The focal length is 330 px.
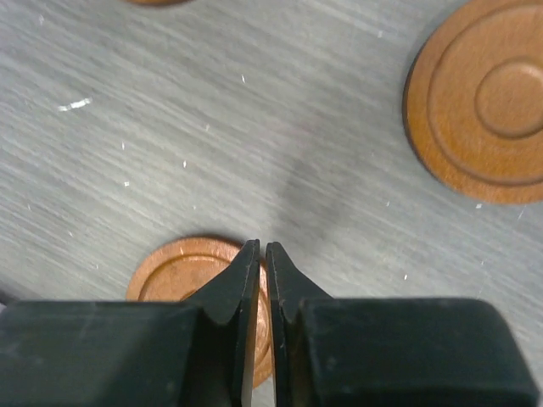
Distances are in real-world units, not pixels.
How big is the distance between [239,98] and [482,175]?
0.141 metres

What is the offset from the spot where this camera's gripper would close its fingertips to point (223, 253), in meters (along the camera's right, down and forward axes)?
(-0.024, 0.010, 0.053)

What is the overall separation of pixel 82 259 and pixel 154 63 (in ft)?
0.465

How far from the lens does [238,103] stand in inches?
7.84

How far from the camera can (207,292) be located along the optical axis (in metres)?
0.085

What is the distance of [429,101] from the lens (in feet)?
0.572

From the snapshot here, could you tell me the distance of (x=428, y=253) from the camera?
19.6 cm

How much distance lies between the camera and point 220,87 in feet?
0.654

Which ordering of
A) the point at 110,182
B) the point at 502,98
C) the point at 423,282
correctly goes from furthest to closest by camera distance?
the point at 110,182 → the point at 423,282 → the point at 502,98

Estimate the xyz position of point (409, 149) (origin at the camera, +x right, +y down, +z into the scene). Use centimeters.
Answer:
(8.1, -3.3, 18.9)

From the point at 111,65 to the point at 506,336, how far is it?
0.774 feet

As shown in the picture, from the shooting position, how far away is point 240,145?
203mm

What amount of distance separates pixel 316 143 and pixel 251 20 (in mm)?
80

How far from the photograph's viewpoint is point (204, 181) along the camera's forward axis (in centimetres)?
21.0

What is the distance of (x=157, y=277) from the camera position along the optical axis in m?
0.214

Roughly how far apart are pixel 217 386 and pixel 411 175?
167mm

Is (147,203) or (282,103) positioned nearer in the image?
(282,103)

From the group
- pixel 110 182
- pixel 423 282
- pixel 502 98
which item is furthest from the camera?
pixel 110 182

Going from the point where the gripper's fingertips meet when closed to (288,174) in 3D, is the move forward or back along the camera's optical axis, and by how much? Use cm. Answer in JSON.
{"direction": "forward", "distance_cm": 5.2}

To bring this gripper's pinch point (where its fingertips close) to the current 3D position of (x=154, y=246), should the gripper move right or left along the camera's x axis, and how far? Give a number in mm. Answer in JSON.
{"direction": "left", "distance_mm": 72}

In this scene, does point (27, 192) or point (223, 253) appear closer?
point (223, 253)

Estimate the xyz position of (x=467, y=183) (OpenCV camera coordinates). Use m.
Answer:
(0.108, -0.013, 0.177)

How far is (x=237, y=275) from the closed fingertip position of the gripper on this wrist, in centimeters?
5.1

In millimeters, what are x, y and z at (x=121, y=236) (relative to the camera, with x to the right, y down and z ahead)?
(-98, 19, 224)

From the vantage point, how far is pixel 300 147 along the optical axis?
198 mm

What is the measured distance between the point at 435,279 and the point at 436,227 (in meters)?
0.032
